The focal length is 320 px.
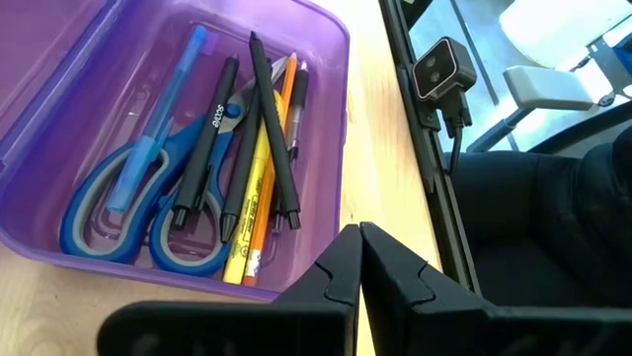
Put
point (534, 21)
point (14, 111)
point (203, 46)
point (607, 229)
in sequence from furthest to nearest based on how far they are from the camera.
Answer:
point (534, 21)
point (607, 229)
point (203, 46)
point (14, 111)

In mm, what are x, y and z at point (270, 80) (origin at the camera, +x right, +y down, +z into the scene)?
(-34, -69, 220)

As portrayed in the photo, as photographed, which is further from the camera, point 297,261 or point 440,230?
point 440,230

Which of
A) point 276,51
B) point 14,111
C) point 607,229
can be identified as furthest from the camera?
point 607,229

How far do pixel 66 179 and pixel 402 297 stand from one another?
0.593ft

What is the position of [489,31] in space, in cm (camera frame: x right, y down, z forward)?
(164.2, -144.4, 305.2)

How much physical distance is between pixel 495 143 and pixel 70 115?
39.18 inches

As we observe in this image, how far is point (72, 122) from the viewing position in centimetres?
17.8

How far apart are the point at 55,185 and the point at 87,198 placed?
0.077 feet

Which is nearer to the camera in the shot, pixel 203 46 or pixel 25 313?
pixel 25 313

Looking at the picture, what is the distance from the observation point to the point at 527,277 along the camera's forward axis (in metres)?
0.66

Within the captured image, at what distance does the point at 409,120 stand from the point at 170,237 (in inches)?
9.21

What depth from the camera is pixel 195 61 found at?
225mm

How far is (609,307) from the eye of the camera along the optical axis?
61.0 centimetres

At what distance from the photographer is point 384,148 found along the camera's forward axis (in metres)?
0.28

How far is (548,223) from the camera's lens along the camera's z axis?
67.0 cm

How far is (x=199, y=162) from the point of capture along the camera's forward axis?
0.570 feet

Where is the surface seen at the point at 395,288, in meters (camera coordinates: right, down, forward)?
(0.016, 0.022, 0.065)

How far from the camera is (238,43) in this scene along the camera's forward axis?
0.826 feet

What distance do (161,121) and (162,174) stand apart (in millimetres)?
36

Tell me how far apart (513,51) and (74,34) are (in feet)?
12.15

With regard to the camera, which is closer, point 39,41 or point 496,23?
point 39,41

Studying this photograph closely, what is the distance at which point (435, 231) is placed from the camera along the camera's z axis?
0.26 meters
